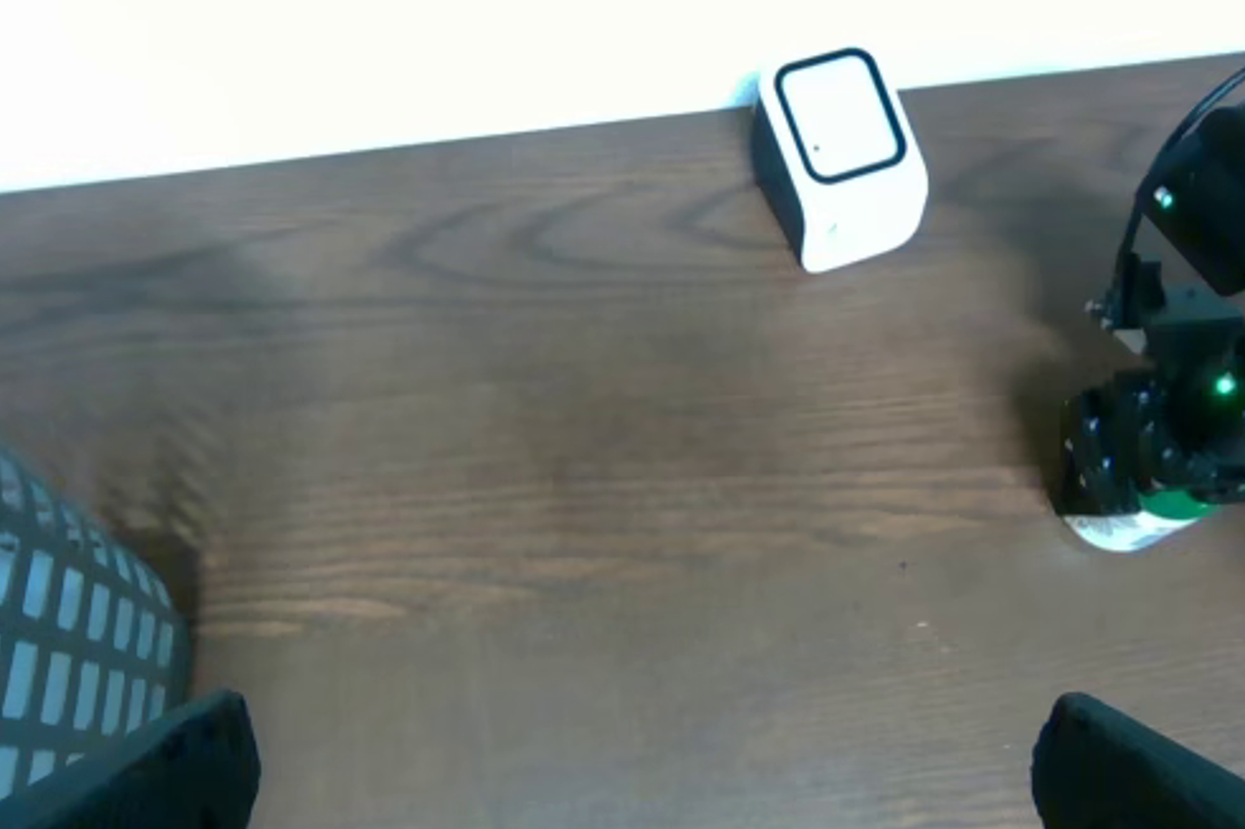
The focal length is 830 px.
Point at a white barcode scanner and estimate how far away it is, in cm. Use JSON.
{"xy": [840, 166], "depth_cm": 52.3}
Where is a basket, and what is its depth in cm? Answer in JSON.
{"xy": [6, 637], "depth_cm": 28.8}
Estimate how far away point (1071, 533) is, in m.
0.496
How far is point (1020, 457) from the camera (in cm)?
51.6
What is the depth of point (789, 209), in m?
0.549
